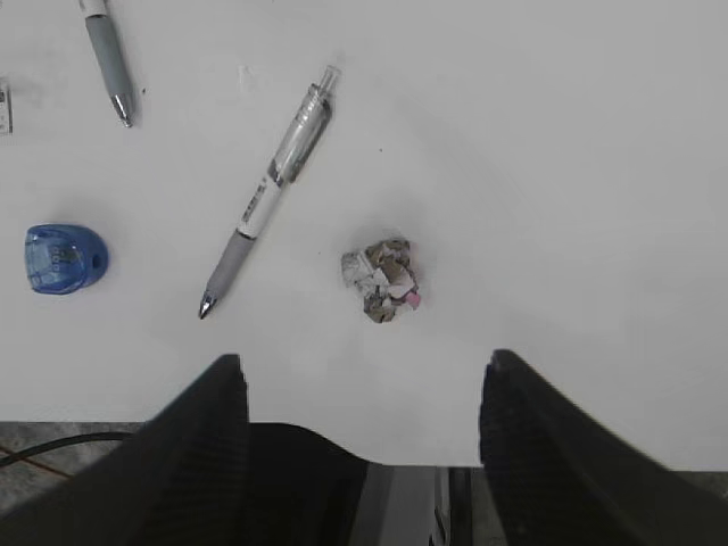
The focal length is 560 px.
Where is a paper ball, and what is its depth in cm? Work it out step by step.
Pixel: (383, 279)
Opposite edges: (354, 286), (414, 275)
Size in the image = sqrt((414 - 354)^2 + (286 - 275)^2) = 61 px
Actual size: about 3.0 cm
Depth = focal length * actual size / size in the image = 560 * 3.0 / 61 = 27.5 cm
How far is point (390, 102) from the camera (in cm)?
27.8
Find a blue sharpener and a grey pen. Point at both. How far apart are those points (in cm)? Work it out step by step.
Blue sharpener: at (64, 257), depth: about 30.2 cm
Grey pen: at (267, 193), depth: about 28.6 cm
Gap in the image plane: about 11.6 cm
Depth gap = 30.2 - 28.6 = 1.6 cm
Total distance = sqrt(gap in the image plane^2 + depth gap^2) = sqrt(11.6^2 + 1.6^2) = 11.7 cm
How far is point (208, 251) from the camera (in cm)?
30.6
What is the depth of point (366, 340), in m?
0.302
